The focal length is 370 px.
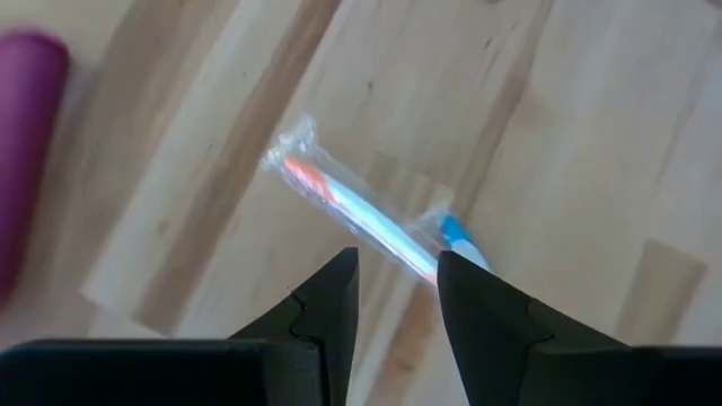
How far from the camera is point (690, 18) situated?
19.2 cm

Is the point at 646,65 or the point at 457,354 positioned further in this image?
the point at 646,65

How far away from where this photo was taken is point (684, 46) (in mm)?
190

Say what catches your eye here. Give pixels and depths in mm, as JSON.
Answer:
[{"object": "shaft", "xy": [394, 244], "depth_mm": 163}]

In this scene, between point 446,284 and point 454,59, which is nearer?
point 446,284

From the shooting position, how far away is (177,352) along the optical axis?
34 millimetres

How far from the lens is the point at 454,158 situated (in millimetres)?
175

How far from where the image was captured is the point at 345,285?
0.081 meters

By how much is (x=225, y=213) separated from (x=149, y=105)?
61 mm

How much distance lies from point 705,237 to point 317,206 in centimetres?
19.3

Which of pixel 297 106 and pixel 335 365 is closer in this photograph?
pixel 335 365

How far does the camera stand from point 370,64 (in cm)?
17.6

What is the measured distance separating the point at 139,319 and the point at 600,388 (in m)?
0.172

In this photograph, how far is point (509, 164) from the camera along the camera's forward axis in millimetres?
177

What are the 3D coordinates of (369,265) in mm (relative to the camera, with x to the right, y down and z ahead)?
(3, 27, 166)

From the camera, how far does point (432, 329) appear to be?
0.166 meters

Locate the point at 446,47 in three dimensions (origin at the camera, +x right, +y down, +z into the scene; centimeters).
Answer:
(4.1, -7.8, 18.0)

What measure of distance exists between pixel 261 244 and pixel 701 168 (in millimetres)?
222
